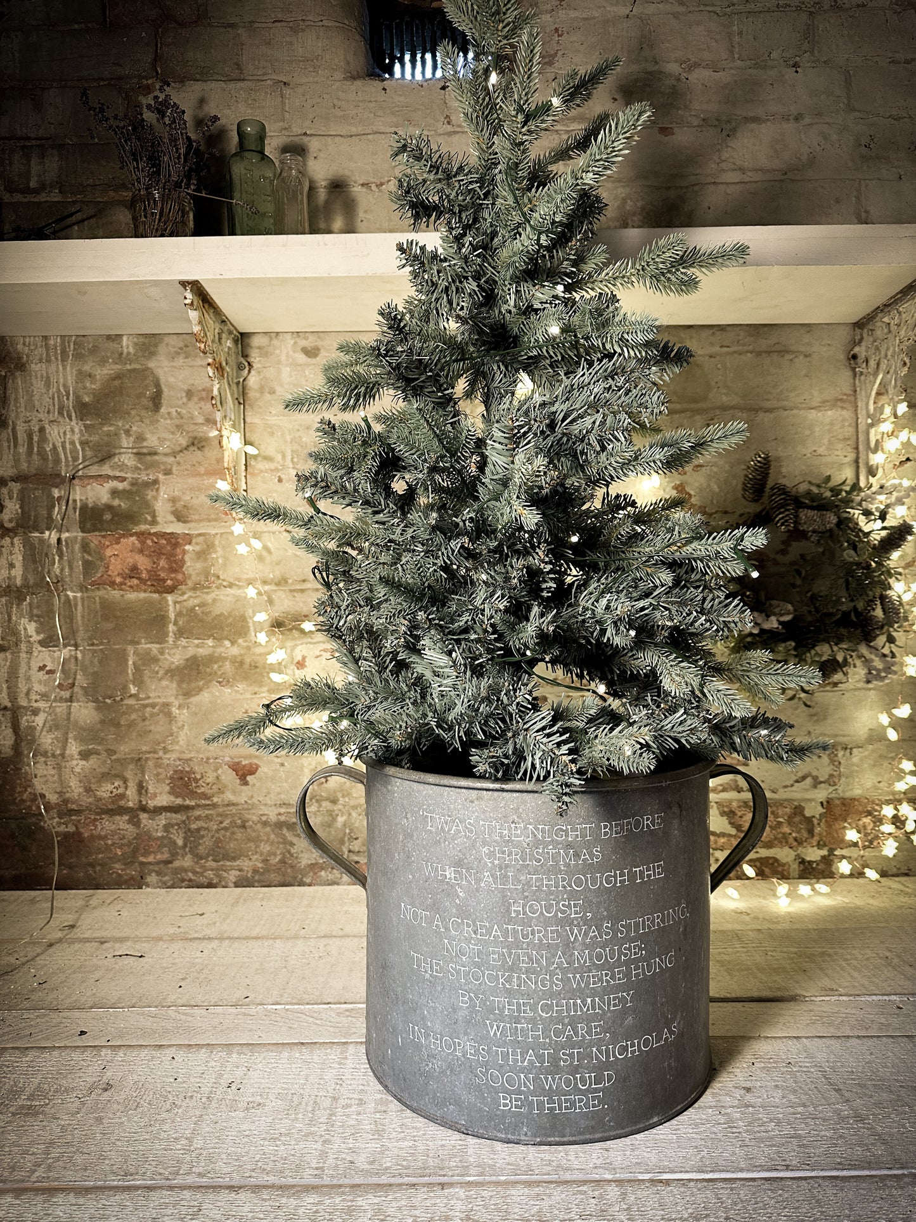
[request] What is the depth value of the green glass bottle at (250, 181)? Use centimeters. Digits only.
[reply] 122.4
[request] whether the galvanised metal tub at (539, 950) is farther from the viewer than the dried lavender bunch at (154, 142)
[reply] Nope
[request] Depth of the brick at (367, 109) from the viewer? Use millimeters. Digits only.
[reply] 1294
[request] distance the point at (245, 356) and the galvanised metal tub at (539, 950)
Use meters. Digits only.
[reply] 0.824
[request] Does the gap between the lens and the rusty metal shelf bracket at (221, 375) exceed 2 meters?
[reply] Nope
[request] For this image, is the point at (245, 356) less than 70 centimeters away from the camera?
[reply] Nope
